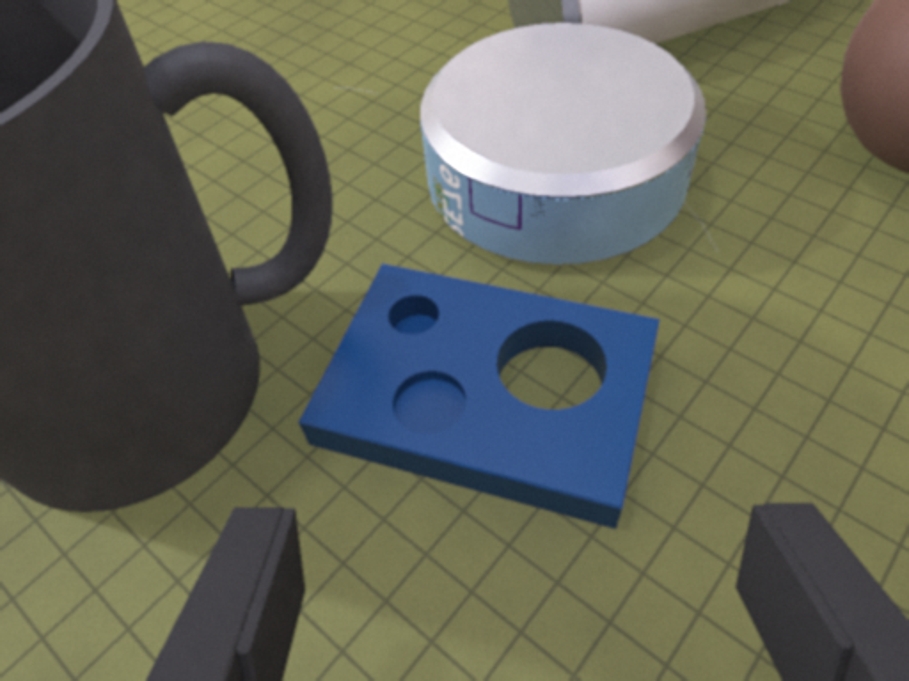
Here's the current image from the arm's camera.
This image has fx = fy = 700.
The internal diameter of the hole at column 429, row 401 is 0.7 inches.
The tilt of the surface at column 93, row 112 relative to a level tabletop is 88 deg.
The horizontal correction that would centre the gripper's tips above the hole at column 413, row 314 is 3.3 inches.
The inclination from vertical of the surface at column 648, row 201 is 0 deg.
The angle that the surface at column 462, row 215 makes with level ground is 90 deg.
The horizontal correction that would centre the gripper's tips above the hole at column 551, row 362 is 2.6 inches.
